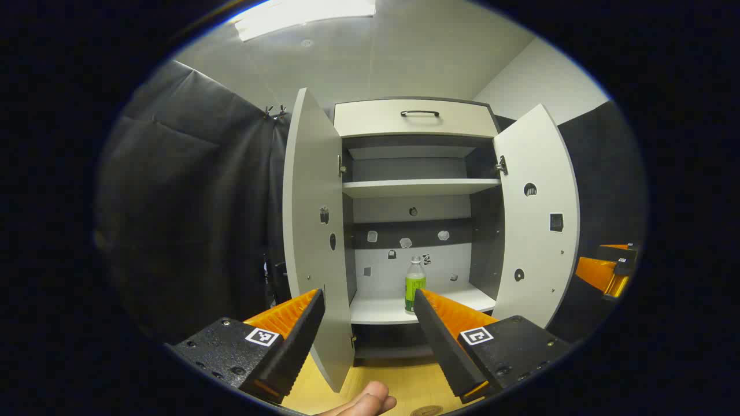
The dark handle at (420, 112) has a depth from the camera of 45.0 cm.
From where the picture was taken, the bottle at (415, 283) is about 44.3 cm away.
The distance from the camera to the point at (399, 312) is 49.0 cm.
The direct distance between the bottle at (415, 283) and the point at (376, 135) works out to 46.5 cm.
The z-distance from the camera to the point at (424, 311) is 12.1 cm.
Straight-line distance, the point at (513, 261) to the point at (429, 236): 35.9 cm.
